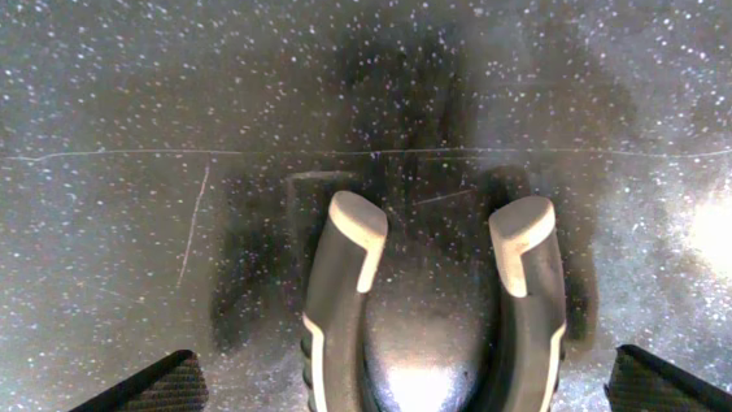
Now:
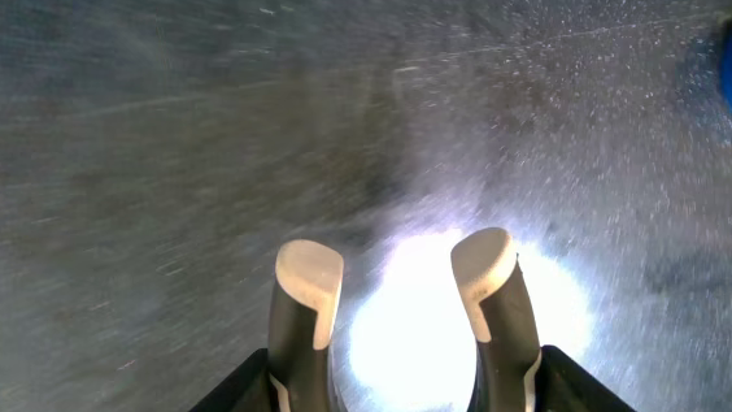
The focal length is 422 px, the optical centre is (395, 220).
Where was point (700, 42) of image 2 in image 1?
out of view
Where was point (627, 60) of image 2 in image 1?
out of view
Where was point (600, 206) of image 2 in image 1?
out of view
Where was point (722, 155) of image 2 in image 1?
out of view
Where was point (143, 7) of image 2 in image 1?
out of view
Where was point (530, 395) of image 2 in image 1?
moved
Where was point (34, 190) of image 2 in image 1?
out of view
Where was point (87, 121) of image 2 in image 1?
out of view
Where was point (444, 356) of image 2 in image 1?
out of view
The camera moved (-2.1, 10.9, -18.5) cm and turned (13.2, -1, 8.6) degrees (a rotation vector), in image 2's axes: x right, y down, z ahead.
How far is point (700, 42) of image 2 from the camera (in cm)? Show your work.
In image 1: out of view, so can't triangulate
Depth by eye ≈ 28.0 cm
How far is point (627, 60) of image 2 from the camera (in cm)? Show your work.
In image 1: out of view, so can't triangulate
Depth by eye ≈ 27.9 cm
